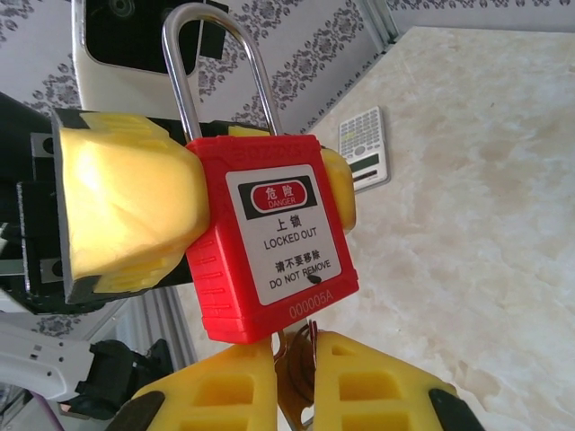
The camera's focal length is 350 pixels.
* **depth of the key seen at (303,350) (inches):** 3.3
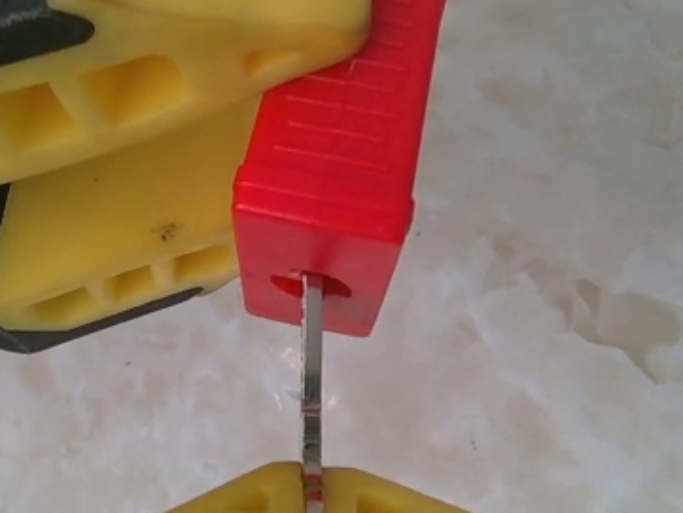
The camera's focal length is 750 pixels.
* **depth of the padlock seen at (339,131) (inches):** 3.5
